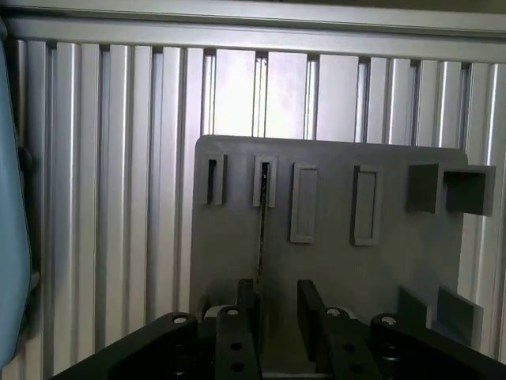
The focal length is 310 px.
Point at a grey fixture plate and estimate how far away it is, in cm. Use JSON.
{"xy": [394, 247], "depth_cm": 23.7}
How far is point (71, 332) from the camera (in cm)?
24.2
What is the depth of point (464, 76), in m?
0.245
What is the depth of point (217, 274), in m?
0.236
